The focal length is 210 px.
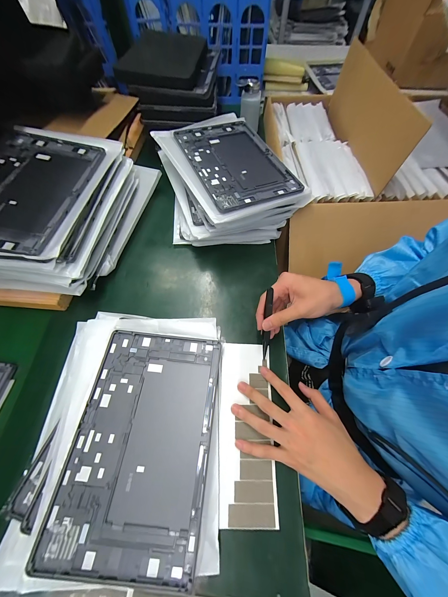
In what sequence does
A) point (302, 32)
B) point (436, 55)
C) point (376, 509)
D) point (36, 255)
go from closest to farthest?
point (376, 509), point (36, 255), point (436, 55), point (302, 32)

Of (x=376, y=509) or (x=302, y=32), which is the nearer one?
(x=376, y=509)

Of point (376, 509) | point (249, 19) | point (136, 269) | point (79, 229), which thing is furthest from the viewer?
point (249, 19)

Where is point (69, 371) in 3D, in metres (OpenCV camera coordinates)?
(-0.225, 0.107, 0.320)

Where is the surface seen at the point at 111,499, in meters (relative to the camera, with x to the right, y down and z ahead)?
(-0.127, 0.229, 0.247)

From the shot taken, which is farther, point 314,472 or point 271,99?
point 271,99

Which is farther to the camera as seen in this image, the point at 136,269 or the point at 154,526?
the point at 136,269

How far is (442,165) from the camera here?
48.0 cm

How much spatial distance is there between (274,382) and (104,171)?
469 millimetres

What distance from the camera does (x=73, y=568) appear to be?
0.222 metres

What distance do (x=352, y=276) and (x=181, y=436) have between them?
0.331 metres

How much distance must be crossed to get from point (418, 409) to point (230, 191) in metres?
0.404

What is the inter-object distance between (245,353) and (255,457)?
136mm

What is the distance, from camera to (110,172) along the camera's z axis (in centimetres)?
40.9

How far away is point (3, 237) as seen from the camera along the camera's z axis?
0.990ft

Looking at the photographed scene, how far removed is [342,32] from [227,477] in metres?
2.366

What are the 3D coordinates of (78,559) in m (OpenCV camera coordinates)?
(-0.150, 0.271, 0.226)

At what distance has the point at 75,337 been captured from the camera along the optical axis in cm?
34.4

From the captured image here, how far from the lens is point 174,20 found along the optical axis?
563 mm

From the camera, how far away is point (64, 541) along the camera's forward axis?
9.11 inches

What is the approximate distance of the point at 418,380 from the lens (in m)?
0.227

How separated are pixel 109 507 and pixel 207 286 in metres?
0.316

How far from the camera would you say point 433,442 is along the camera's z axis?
215mm
